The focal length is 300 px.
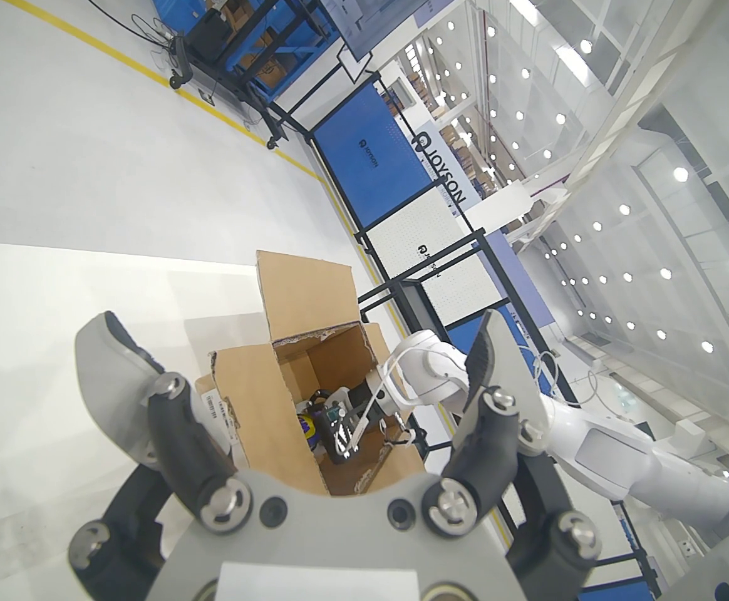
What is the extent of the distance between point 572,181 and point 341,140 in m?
3.387

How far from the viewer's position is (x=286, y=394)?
35.1 centimetres

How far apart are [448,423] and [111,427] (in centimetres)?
347.7

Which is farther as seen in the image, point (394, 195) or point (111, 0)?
point (394, 195)

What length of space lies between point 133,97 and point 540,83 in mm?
5040

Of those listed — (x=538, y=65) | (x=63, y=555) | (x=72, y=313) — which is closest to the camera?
(x=63, y=555)

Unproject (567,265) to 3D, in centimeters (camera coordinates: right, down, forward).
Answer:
(377.7, -64.7, 577.1)

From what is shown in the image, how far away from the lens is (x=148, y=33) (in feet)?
5.964

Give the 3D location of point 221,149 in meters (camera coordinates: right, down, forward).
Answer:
(-0.995, -1.058, 1.990)

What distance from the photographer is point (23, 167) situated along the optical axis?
2.810 feet

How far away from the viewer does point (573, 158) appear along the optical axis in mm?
4281

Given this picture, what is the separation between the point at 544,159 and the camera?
5.100 metres

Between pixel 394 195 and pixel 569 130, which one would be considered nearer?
pixel 394 195

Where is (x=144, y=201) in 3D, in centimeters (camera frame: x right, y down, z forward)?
(-99.4, -45.3, 125.7)

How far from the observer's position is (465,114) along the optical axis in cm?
533.2

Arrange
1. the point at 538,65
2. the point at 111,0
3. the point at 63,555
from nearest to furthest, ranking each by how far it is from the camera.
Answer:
the point at 63,555, the point at 111,0, the point at 538,65

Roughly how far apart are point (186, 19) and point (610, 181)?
5.552 meters

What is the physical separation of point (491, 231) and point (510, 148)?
2.166 meters

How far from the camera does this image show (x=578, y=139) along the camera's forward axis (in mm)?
4324

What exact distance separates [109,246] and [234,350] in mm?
1150

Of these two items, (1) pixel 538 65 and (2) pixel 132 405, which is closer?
(2) pixel 132 405

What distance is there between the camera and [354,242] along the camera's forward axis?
3.466 meters

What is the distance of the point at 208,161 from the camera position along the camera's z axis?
179.1 centimetres
